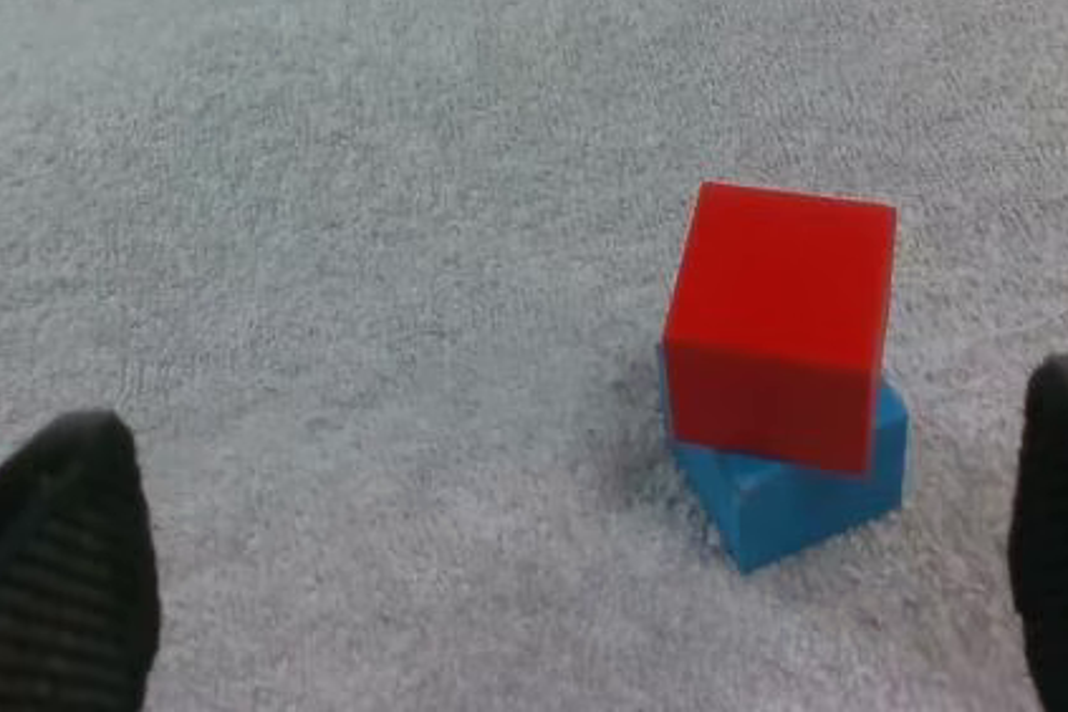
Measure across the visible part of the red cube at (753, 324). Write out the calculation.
Actual span ≈ 3.0 cm
Edges: (669, 314), (882, 340)
Apparent span = √((882 − 669)² + (340 − 314)²) = 215 px
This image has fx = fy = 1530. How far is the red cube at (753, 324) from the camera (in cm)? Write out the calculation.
Depth = focal length × actual span / apparent span = 1530 × 3.0 / 215 = 21.3 cm
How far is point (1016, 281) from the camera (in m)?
0.28
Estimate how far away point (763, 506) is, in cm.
23.8
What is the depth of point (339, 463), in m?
0.27
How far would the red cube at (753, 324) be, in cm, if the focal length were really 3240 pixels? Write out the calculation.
Depth = focal length × actual span / apparent span = 3240 × 3.0 / 215 = 45.2 cm
